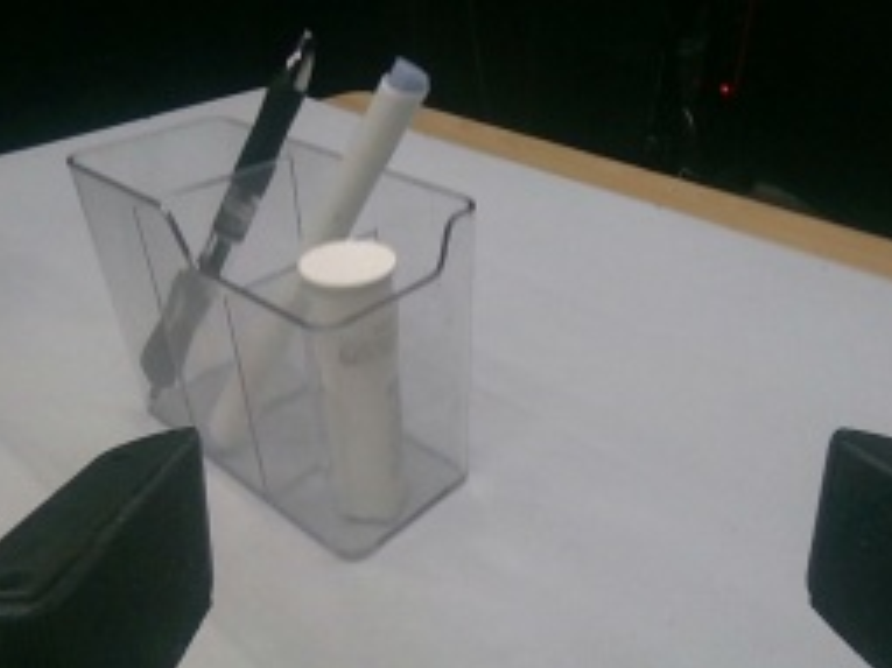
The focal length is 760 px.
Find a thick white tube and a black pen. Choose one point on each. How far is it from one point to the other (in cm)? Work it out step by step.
Thick white tube: pixel (348, 271), depth: about 20.3 cm
Black pen: pixel (187, 306), depth: about 23.0 cm
Gap in the image plane: about 5.2 cm
Depth gap = 23.0 - 20.3 = 2.7 cm
Straight-line distance = sqrt(gap in the image plane^2 + depth gap^2) = sqrt(5.2^2 + 2.7^2) = 5.9 cm
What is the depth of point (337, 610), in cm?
22.7
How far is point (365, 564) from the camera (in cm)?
24.1
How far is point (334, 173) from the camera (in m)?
0.231
